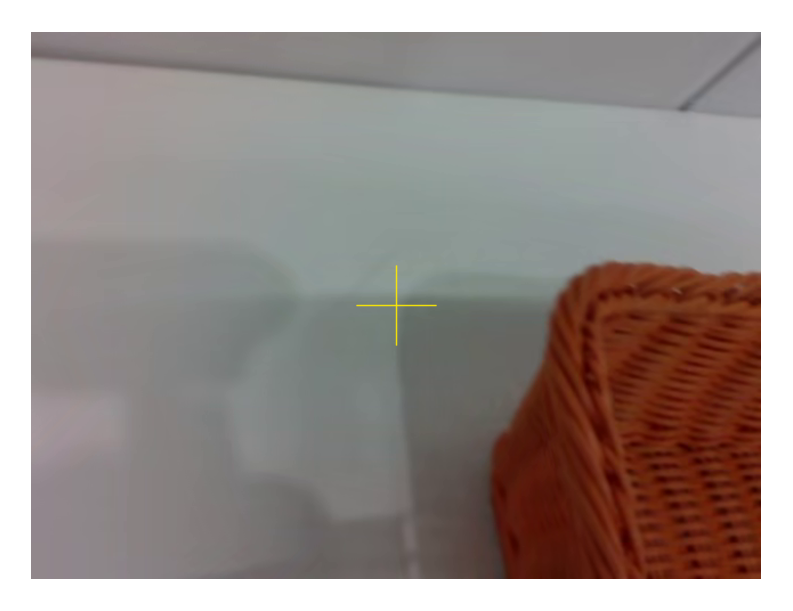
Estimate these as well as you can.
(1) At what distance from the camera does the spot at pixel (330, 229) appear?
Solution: 28.7 centimetres
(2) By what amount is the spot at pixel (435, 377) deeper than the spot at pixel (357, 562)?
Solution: 3.8 centimetres
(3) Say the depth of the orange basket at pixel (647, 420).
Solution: 28.3 centimetres
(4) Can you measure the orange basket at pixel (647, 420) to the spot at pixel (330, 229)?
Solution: 15.0 centimetres
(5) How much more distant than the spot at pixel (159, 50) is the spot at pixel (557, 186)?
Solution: 5.2 centimetres
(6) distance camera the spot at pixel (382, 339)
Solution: 27.6 centimetres
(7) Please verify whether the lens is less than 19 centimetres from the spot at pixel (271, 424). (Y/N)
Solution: N
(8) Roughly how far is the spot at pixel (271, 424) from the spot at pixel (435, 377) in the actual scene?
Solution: 6.8 centimetres
